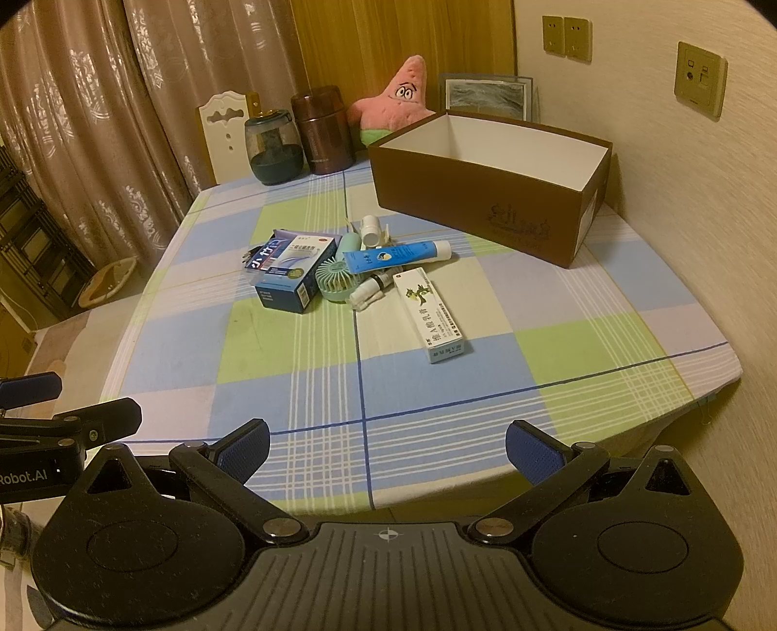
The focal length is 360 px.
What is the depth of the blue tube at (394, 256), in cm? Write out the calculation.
Physical size ≈ 13.8 cm
Edges: (346, 263), (451, 249)
Apparent size = sqrt((451 - 346)^2 + (263 - 249)^2) = 106 px
Depth = focal length * physical size / apparent size = 360 * 13.8 / 106 = 46.9 cm
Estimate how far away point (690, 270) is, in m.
0.376
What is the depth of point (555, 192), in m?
0.375
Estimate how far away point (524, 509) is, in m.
0.062
